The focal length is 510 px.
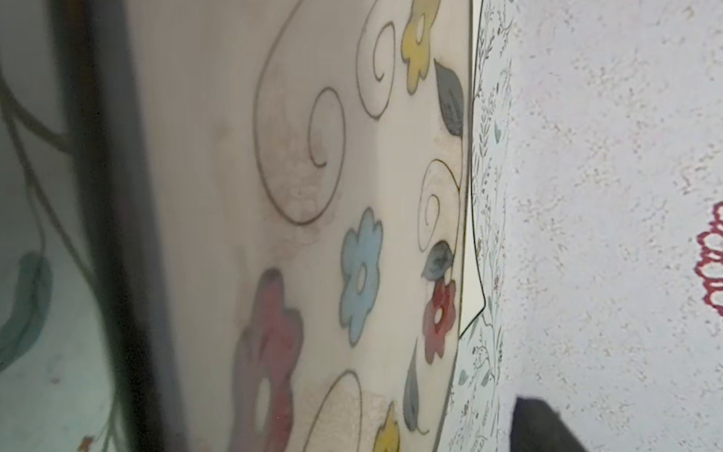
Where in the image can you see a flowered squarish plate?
(319,159)

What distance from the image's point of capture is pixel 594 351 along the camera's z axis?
589 mm

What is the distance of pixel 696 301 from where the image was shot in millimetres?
503

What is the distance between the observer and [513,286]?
0.600 m

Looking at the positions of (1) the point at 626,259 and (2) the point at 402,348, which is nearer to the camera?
(2) the point at 402,348

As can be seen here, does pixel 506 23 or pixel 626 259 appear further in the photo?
pixel 626 259

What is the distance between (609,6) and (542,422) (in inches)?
16.81

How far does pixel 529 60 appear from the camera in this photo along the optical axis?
467mm

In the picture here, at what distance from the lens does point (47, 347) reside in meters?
0.122

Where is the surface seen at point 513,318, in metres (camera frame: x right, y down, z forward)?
(0.179, 0.097, 0.623)

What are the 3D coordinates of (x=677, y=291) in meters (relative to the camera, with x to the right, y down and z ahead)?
(0.311, 0.056, 0.508)

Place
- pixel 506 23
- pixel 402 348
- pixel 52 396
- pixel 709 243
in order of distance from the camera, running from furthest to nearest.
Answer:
pixel 709 243 → pixel 506 23 → pixel 402 348 → pixel 52 396

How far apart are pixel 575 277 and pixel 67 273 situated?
1.732 feet

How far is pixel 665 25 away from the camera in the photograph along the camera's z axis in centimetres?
39.8

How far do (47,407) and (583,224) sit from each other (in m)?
0.499

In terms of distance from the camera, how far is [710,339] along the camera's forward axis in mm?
515

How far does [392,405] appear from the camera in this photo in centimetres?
21.5

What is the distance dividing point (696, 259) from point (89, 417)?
1.697ft
